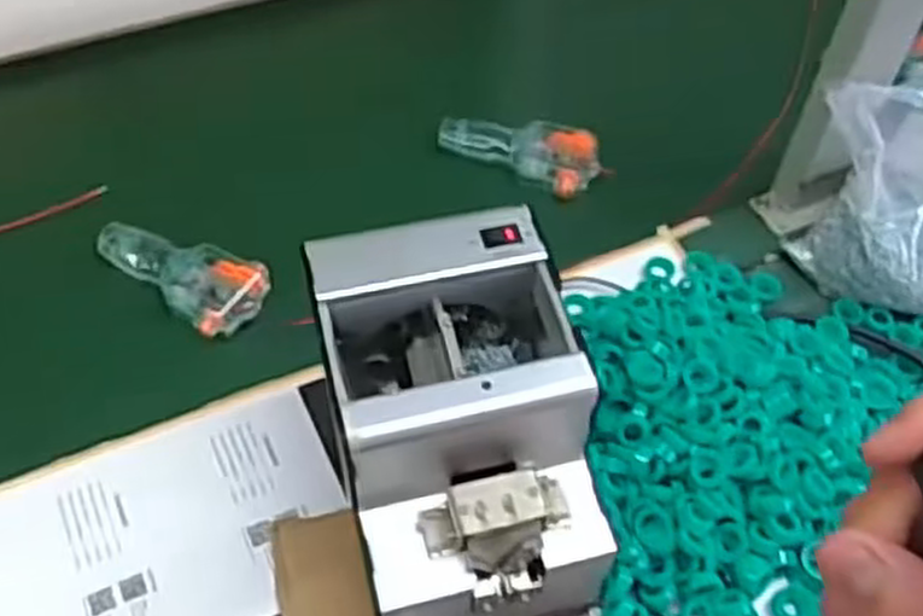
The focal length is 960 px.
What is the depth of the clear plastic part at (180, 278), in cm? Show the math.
Edges: (95, 247), (263, 307)
Actual span ≈ 12.4 cm
Span in the image = √((263 - 95)² + (307 - 247)²) = 178 px
Distance from the camera = focal length · actual span / span in the image = 960 · 12.4 / 178 = 66.9 cm
